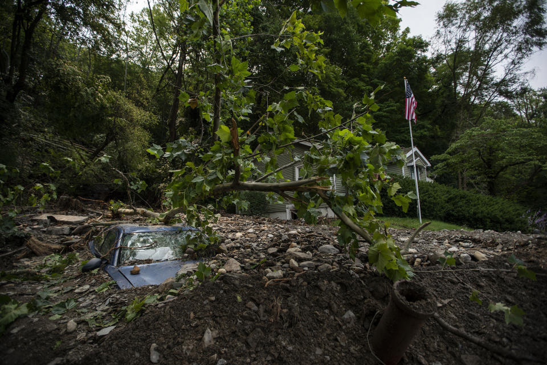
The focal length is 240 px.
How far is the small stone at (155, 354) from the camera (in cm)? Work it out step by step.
Endpoints: (154, 343), (155, 363)
Actual size ≈ 14.2 cm
Size in pixels = √((155 - 154)² + (363 - 343)²) = 20 px
Distance = focal length · actual size / size in pixels = 240 · 14.2 / 20 = 170.4 cm
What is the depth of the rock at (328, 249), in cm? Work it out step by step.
Endpoints: (318, 248), (339, 251)
Actual size ≈ 29.1 cm
Size in pixels = √((339 - 318)² + (251 - 248)²) = 21 px
Distance = focal length · actual size / size in pixels = 240 · 29.1 / 21 = 332.6 cm
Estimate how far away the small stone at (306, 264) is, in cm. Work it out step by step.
Endpoints: (299, 264), (315, 264)
Actual size ≈ 18.3 cm
Size in pixels = 315 - 299 = 16 px
Distance = focal length · actual size / size in pixels = 240 · 18.3 / 16 = 274.5 cm
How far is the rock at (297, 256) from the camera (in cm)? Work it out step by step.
Endpoints: (287, 255), (310, 255)
Actual size ≈ 28.7 cm
Size in pixels = 310 - 287 = 23 px
Distance = focal length · actual size / size in pixels = 240 · 28.7 / 23 = 299.5 cm
